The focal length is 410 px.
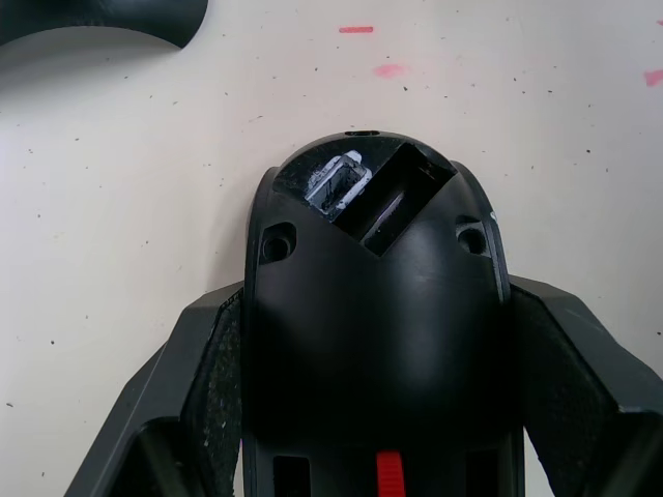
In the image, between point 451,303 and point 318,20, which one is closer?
point 451,303

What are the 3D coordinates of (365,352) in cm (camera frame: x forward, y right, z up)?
(7.7, 0.6, -2.0)

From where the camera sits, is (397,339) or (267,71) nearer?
(397,339)

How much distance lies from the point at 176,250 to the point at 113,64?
0.237ft

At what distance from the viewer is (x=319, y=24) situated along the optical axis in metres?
0.134

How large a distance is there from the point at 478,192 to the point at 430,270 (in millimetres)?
24

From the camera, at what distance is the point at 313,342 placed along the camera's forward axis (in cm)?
7.8

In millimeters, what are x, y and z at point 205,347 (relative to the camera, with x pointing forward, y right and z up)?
(64, -20, -16)

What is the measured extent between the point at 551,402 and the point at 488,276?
26 mm

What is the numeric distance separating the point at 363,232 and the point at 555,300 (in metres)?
0.039

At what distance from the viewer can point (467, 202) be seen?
0.088 m

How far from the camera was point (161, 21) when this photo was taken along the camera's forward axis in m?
0.128

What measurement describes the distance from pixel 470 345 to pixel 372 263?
0.024 metres

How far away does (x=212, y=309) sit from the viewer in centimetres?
7.4

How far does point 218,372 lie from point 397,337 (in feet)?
0.108

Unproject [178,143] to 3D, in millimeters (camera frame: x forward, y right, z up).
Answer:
(124, -46, 32)

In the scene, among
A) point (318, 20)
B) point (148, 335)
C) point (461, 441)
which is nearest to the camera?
point (461, 441)

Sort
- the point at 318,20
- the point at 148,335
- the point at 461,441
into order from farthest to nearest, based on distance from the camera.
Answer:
the point at 318,20 → the point at 148,335 → the point at 461,441

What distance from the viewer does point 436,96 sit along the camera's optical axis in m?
0.122

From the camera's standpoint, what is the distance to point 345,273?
0.081 metres

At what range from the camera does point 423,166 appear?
0.321 feet

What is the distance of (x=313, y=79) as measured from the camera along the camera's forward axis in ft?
0.418
